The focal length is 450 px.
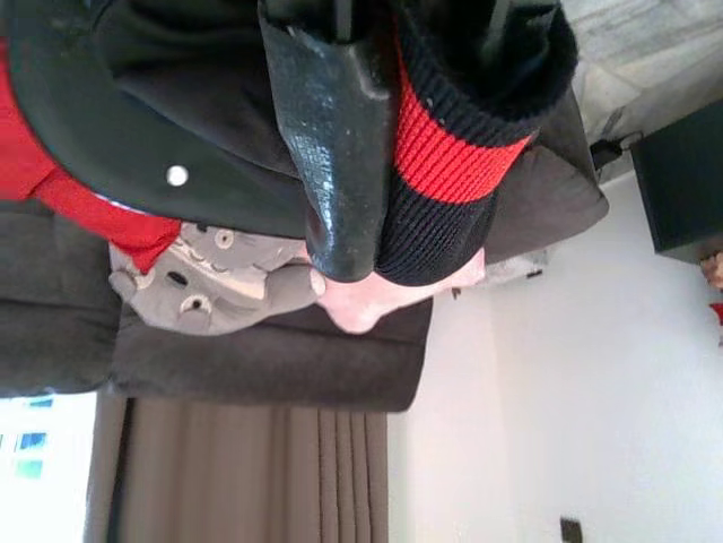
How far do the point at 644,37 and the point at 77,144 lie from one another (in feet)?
4.280

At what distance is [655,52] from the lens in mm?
1180

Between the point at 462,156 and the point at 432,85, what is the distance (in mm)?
11

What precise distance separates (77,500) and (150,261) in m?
0.692

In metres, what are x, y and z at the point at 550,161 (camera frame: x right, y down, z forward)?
(0.372, -0.224, 0.879)

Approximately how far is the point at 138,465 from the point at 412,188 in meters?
1.309

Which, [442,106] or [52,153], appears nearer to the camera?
[442,106]

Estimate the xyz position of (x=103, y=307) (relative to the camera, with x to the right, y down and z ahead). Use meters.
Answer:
(-0.538, 0.065, 0.939)

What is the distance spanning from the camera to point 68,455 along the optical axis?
3.747ft

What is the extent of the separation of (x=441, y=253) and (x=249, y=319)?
911 mm

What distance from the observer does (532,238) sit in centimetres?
98.3

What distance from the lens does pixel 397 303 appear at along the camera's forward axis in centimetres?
99.9

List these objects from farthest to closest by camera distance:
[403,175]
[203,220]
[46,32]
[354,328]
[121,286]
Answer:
[354,328], [121,286], [203,220], [46,32], [403,175]

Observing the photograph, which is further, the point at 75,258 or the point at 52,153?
the point at 75,258

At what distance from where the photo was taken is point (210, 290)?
2.905 ft

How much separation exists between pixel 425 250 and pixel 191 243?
83.7 centimetres

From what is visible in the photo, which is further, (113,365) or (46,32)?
(113,365)

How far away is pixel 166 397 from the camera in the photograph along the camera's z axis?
1059 mm

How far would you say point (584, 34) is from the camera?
1112mm

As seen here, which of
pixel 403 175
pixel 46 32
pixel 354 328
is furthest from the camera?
pixel 354 328

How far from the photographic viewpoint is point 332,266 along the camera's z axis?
3.48 inches

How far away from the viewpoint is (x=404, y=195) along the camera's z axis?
0.067 m

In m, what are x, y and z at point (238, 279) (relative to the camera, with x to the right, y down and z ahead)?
(-0.238, 0.007, 0.882)
